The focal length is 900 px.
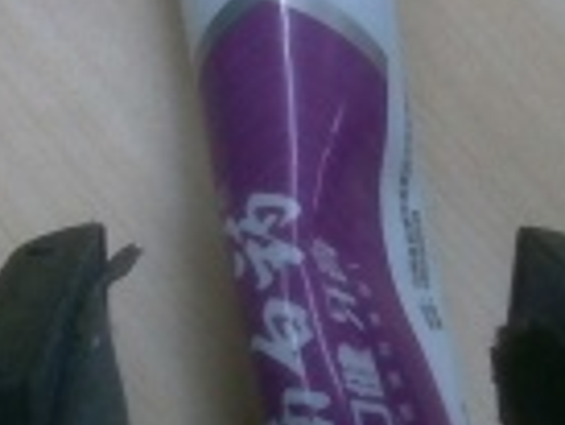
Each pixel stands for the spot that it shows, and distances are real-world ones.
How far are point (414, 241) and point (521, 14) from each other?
0.064 metres

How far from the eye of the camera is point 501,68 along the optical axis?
6.91 inches

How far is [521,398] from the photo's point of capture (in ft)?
0.356

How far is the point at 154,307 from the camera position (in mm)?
147

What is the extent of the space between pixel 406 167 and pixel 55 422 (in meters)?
0.081

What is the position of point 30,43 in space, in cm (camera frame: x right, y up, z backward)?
(-4.4, 2.9, -15.4)

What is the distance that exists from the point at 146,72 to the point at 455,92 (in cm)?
5.8

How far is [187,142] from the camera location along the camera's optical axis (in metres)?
0.156

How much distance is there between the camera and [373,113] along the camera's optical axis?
134mm

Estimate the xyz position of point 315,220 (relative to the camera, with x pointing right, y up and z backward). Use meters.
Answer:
(0.004, -0.001, -0.125)

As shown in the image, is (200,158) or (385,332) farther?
(200,158)

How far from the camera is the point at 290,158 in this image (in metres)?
0.127

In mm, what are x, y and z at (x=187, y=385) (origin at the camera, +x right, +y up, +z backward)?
(-16, -28, -145)

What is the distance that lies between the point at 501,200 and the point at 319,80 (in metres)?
0.054

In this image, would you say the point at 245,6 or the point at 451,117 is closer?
the point at 245,6

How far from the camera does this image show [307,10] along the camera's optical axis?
0.133 metres

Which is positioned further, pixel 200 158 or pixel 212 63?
pixel 200 158

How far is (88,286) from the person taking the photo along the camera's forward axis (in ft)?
0.303

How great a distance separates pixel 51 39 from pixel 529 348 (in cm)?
9.9

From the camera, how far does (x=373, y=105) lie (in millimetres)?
134
